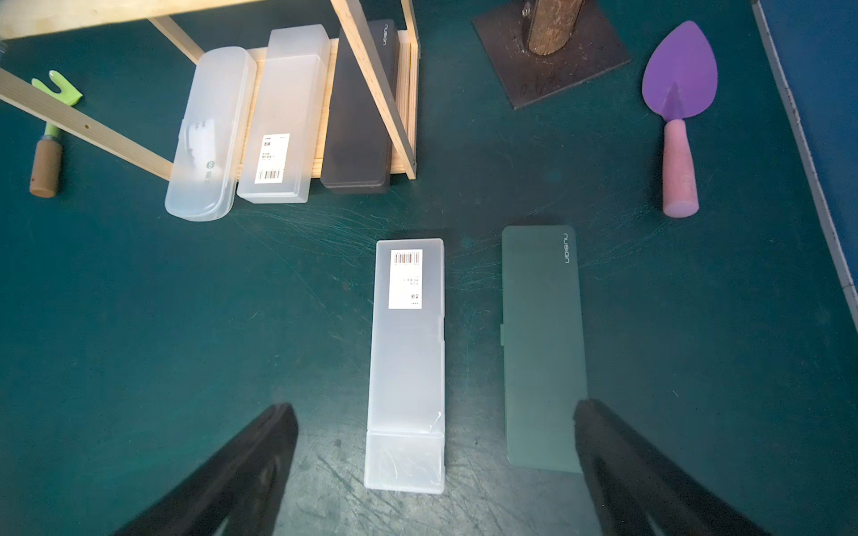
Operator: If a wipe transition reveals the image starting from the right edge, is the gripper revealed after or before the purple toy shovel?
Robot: after
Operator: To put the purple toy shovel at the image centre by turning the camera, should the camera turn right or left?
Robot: right
